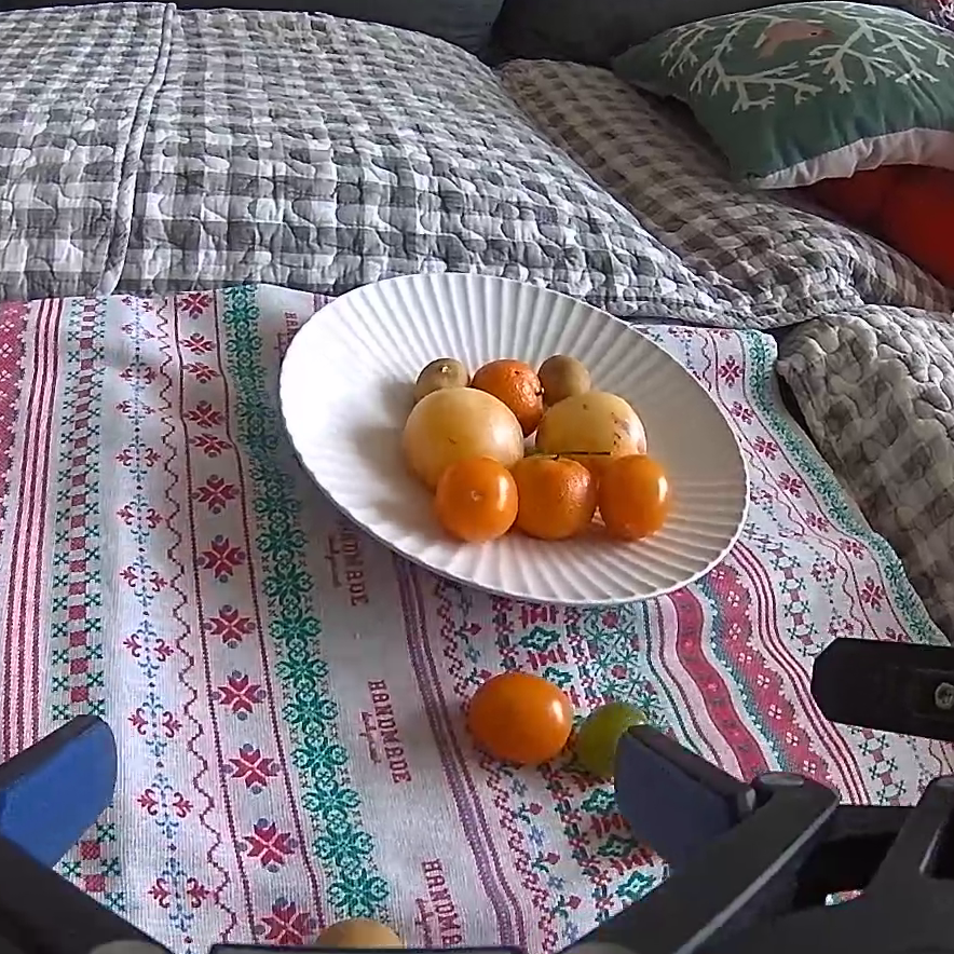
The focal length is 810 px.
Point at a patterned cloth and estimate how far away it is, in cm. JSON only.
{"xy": [764, 255], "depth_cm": 47.8}
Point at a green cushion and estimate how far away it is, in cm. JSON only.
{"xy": [823, 90], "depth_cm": 47.1}
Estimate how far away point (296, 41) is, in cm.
66.3
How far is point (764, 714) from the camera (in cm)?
29.8
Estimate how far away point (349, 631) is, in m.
0.296
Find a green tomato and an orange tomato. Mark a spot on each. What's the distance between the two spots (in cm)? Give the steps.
Green tomato: pixel (596, 737), depth ≈ 26.7 cm
Orange tomato: pixel (518, 718), depth ≈ 26.1 cm
Gap across the image ≈ 3.1 cm
Depth gap = 26.7 − 26.1 = 0.6 cm
Distance = √(gap across the image² + depth gap²) = √(3.1² + 0.6²) = 3.2 cm
